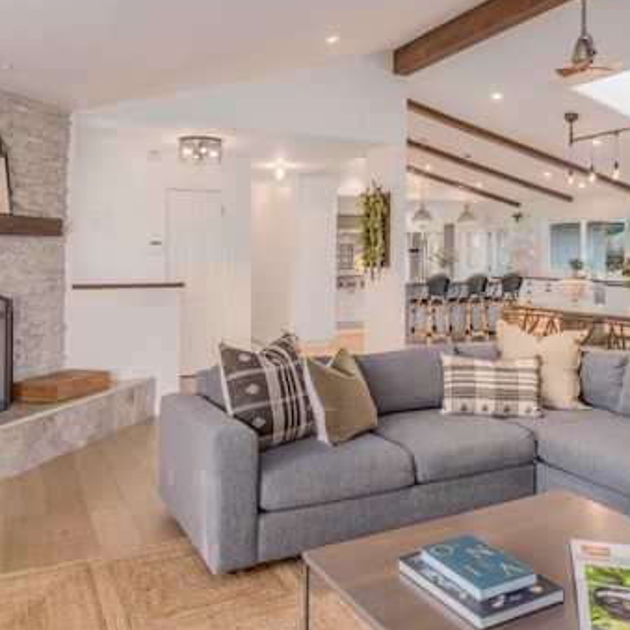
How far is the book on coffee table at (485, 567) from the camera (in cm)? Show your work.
Endpoints: (420, 549), (537, 581)
True size ≈ 30.8 cm
Size in the image = √((537 − 420)² + (581 − 549)²) = 121 px
Focal length ≈ 640 px
Depth = focal length × true size / size in the image = 640 × 30.8 / 121 = 162.9 cm
